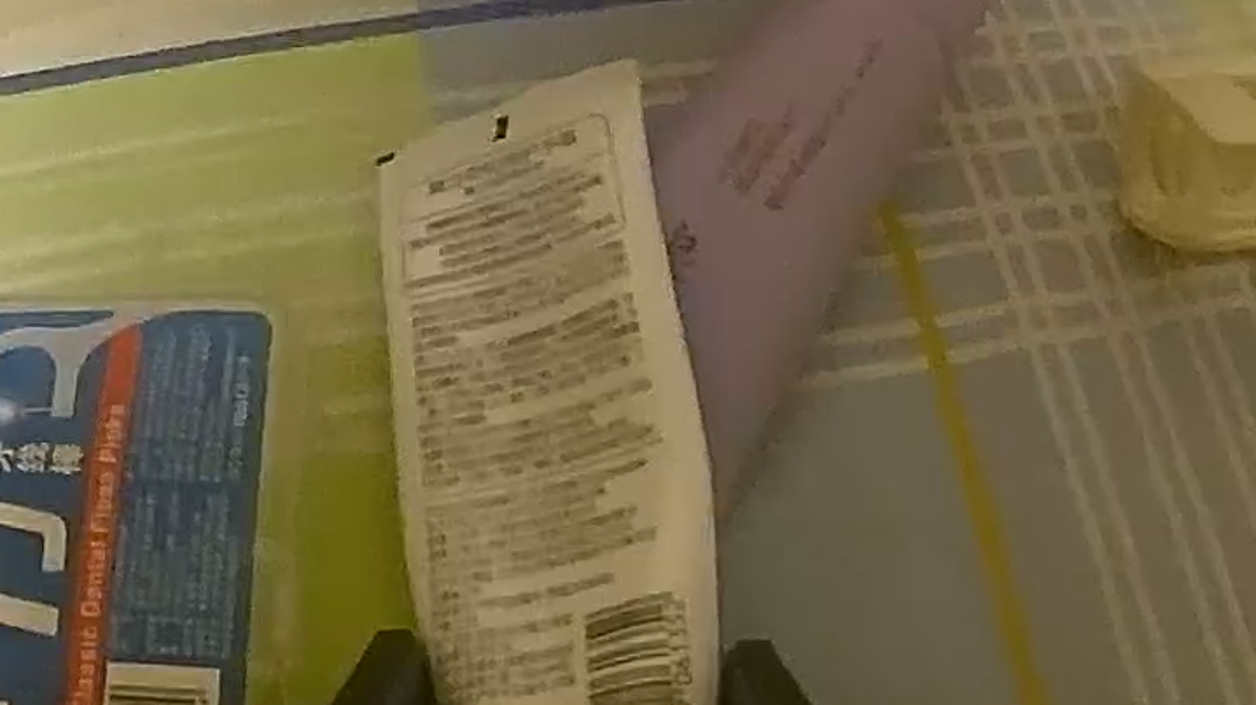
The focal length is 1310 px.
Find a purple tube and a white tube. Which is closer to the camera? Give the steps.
Purple tube: pixel (772, 168), depth ≈ 18.4 cm
White tube: pixel (539, 366), depth ≈ 16.2 cm
Comparison: 16.2 < 18.4
Closer: white tube
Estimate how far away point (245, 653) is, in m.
0.140
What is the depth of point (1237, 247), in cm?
18.8
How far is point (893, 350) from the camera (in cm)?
19.5
